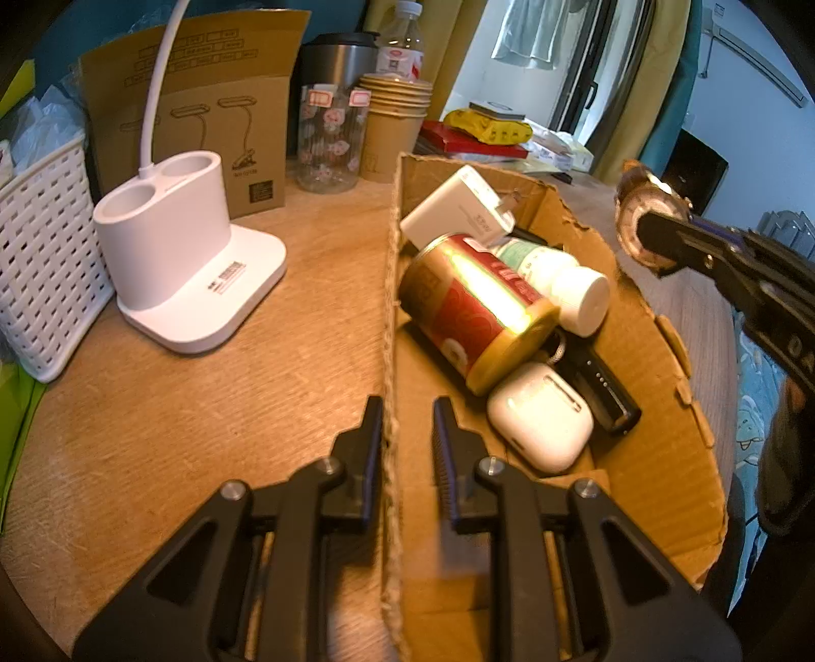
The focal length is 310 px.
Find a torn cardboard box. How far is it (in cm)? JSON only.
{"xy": [224, 90], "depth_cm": 14.2}
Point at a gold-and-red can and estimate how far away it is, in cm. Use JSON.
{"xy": [485, 318], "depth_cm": 12.2}
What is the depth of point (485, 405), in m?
0.148
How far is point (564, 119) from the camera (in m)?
0.843
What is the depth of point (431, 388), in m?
0.151
